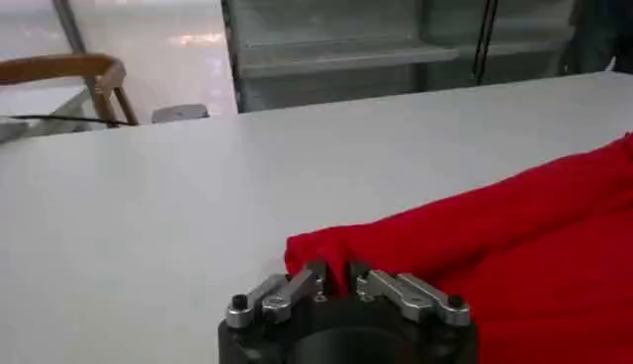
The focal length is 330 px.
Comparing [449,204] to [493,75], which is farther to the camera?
[493,75]

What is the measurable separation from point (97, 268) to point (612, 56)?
1.907 metres

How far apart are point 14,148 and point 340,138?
47.8cm

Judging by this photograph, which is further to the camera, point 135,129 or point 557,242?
point 135,129

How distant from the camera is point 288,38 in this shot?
1.498 meters

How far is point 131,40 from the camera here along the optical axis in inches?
61.23

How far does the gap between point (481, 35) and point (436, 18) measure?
1.295ft

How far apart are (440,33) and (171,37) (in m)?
1.299

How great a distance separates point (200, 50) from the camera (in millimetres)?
1627

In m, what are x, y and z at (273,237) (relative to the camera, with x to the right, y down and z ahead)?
(-0.039, 0.045, 0.286)

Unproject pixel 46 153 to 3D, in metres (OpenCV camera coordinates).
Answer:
(-0.381, -0.045, 0.455)

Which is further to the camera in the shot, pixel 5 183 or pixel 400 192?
pixel 5 183

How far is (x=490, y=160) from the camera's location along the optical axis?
39.5cm

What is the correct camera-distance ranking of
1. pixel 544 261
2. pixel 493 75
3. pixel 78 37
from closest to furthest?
pixel 544 261, pixel 78 37, pixel 493 75

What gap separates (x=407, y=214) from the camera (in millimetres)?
276

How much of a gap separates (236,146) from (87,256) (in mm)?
228

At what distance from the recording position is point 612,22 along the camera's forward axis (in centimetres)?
130.2

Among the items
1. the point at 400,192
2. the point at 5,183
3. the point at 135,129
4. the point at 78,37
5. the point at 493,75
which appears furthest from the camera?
the point at 493,75

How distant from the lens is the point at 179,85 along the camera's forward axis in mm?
1692

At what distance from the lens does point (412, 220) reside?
268 mm

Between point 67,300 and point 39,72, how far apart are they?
5.230ft

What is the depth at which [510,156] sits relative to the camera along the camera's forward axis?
0.403 metres

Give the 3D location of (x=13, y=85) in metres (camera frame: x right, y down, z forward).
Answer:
(-1.382, -0.457, 1.474)
